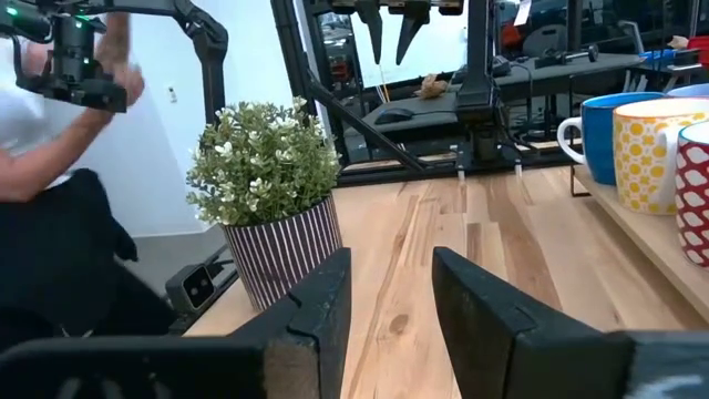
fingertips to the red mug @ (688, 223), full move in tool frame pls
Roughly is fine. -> Right 25cm, down 6cm, forward 16cm.
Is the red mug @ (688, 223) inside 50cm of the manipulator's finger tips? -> Yes.
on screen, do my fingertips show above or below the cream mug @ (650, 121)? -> Below.
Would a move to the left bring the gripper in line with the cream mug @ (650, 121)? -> No.
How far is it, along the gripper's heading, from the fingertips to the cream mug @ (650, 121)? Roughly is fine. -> About 25cm.
